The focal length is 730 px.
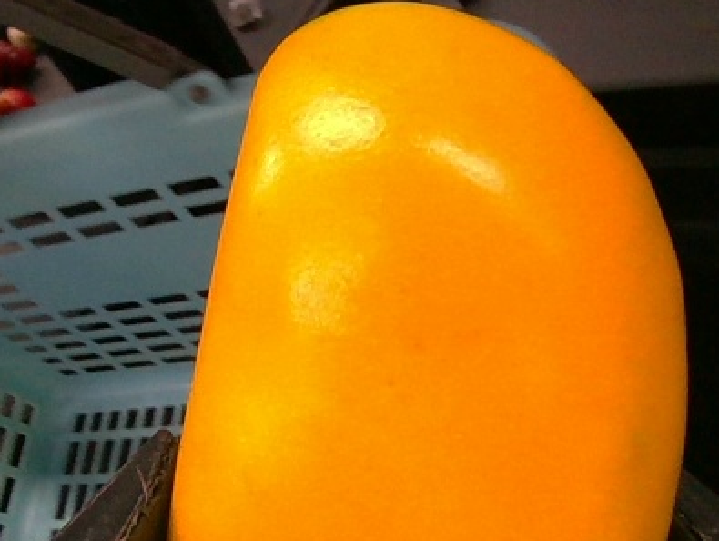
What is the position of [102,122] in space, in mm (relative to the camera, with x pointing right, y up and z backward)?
(-99, 57, -277)

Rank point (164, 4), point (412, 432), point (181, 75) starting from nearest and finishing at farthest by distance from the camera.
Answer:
point (412, 432) → point (181, 75) → point (164, 4)

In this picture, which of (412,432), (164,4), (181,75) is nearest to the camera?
(412,432)

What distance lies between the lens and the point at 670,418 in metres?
0.074

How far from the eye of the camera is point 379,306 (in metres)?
0.069

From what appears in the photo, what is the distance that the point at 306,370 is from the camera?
0.069m

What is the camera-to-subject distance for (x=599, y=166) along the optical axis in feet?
0.248

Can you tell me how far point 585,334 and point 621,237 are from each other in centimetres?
1.1

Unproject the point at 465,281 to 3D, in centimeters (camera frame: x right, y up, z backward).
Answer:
(1.0, -0.1, -6.9)

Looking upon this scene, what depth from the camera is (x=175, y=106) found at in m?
0.267

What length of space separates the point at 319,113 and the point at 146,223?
0.883 feet

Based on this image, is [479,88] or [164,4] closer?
[479,88]

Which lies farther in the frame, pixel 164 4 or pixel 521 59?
pixel 164 4

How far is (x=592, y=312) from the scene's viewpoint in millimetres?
70

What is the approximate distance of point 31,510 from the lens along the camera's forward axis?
1.413 feet

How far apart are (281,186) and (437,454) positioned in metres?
0.031

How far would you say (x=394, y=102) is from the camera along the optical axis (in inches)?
2.92

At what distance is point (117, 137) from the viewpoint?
0.927 ft

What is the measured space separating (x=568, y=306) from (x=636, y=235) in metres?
0.012

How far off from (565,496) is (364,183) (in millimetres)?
35

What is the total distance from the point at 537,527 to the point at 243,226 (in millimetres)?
42

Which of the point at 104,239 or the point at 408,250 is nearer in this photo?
the point at 408,250

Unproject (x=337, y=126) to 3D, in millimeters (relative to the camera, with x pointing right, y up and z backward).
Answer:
(-2, 15, -74)
